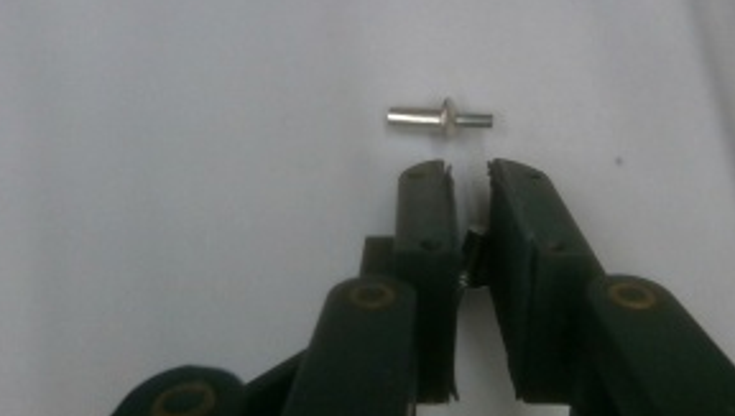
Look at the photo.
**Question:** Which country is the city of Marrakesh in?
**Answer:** Morocco.

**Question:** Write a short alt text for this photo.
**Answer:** A dark robotic gripper reaches toward a small silver metal pin on a pale surface.

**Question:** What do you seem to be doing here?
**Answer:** Probably picking up a small metal part.

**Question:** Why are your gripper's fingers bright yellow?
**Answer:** They aren't; they're dark, almost black.

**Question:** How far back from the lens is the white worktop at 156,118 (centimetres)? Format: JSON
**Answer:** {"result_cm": 12.4}

